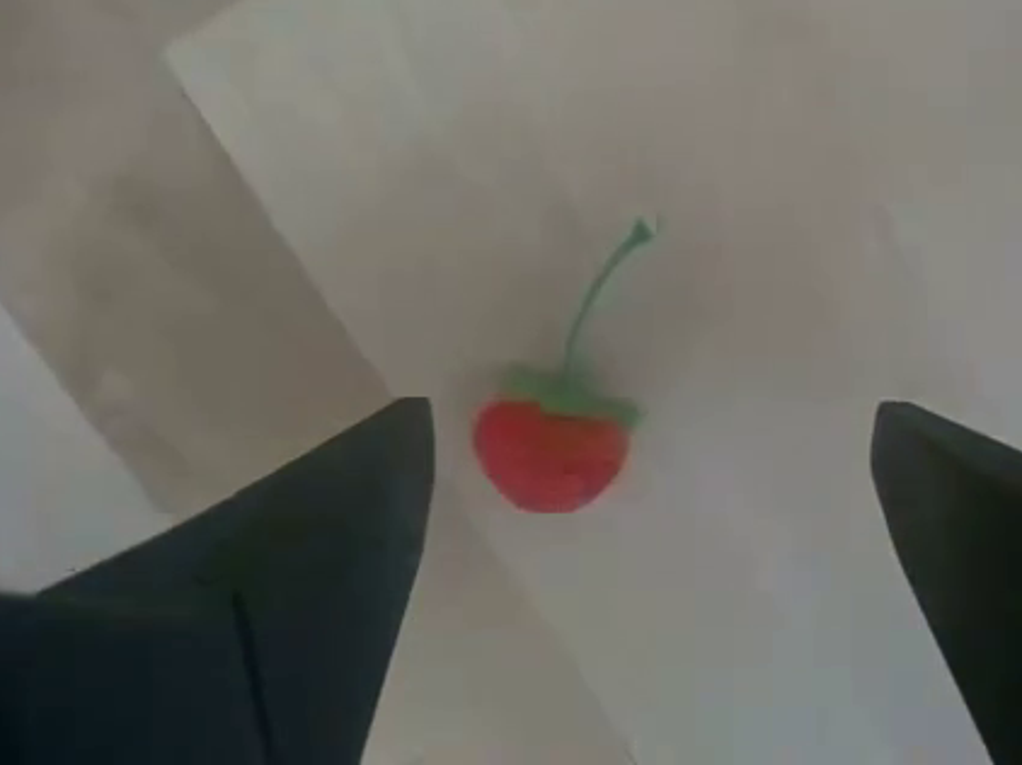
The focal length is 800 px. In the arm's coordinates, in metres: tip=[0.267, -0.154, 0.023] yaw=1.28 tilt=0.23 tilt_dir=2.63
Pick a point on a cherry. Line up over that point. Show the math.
Cherry: at (550, 451)
Where the gripper would land: (627, 408)
Error right in the picture ~ -0.014 m
Error up in the picture ~ -0.007 m
Picture right, in the arm's axes = (cos(yaw), sin(yaw)) = (cos(1.28), sin(1.28)) = (0.287, 0.958)
Picture up, in the arm's axes = (-sin(yaw), cos(yaw)) = (-0.958, 0.287)
Move = error right * picture right + error up * picture up = -0.014 * (0.287, 0.958) + (-0.007) * (-0.958, 0.287) = (0.003, -0.015) m
Target = tip + move = (0.267, -0.154) + (0.003, -0.015) = (0.270, -0.169) m
Length of the move = sqrt(0.003**2 + (-0.015)**2) = 0.015 m
Lined up before moving (within 0.02 m)? 0.015 < 0.02, so yes
